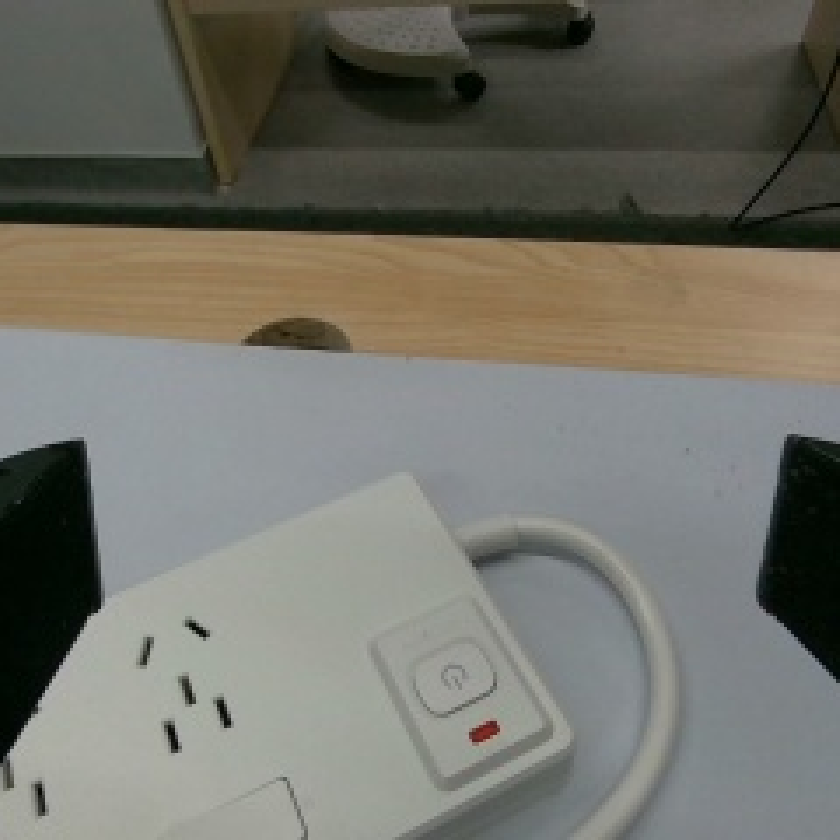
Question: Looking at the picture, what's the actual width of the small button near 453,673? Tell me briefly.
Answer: Maybe 1.8 cm.

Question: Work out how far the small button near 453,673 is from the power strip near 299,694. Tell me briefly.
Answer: Approximately 3.6 cm.

